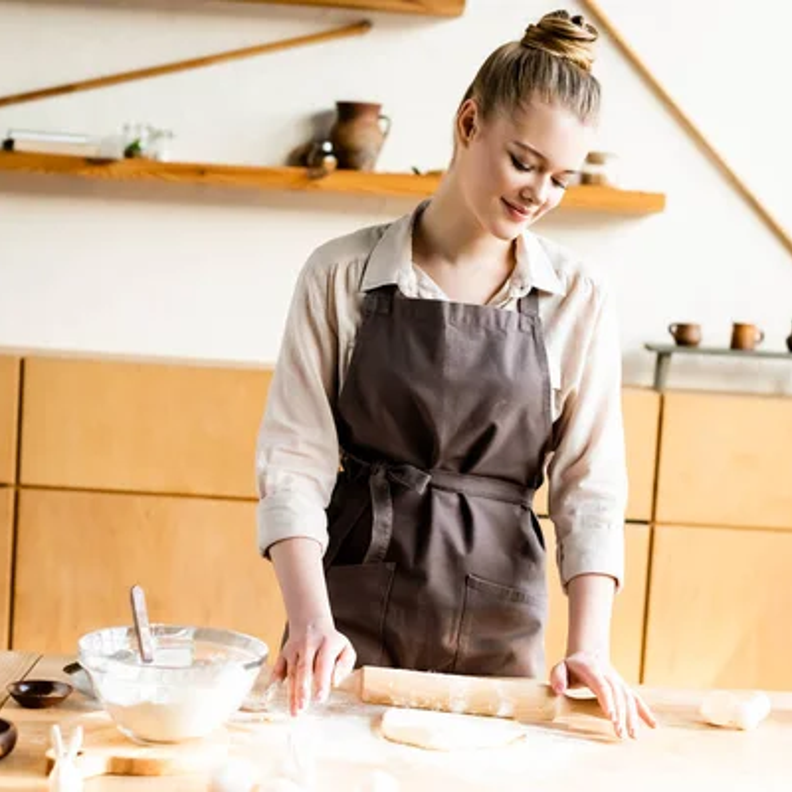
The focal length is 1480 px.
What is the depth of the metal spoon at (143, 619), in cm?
162.5
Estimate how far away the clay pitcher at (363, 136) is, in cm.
372.3
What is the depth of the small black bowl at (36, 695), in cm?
166.5
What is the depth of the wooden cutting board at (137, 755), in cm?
148.7
